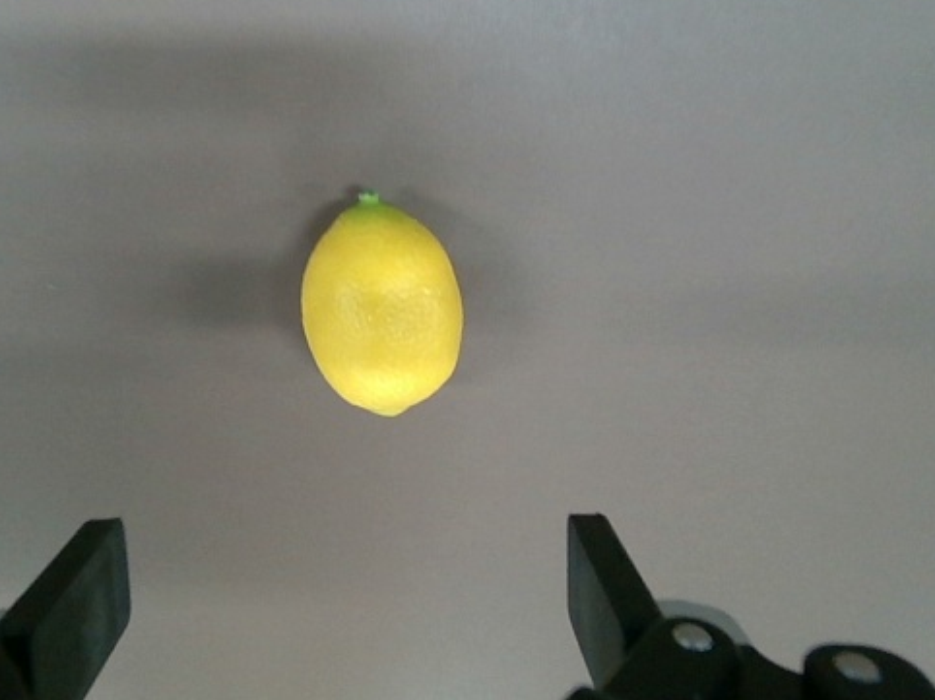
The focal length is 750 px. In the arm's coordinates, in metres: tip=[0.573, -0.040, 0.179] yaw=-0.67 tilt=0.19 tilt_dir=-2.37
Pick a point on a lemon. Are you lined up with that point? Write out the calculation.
Lemon: pixel (383, 307)
Where the gripper would land: (373, 318)
Error right in the picture: about 0.003 m
Error up in the picture: about 0.004 m
Picture right, in the arm's axes = (cos(yaw), sin(yaw)) = (cos(-0.67), sin(-0.67)) = (0.784, -0.621)
Picture up, in the arm's axes = (-sin(yaw), cos(yaw)) = (0.621, 0.784)
Move = error right * picture right + error up * picture up = 0.003 * (0.784, -0.621) + 0.004 * (0.621, 0.784) = (0.005, 0.001) m
Goal = tip + move = (0.573, -0.040) + (0.005, 0.001) = (0.578, -0.039) m
Distance to move = sqrt(0.005^2 + 0.001^2) = 0.005 m
Lined up (within 0.02 m)? 0.005 < 0.02, so yes
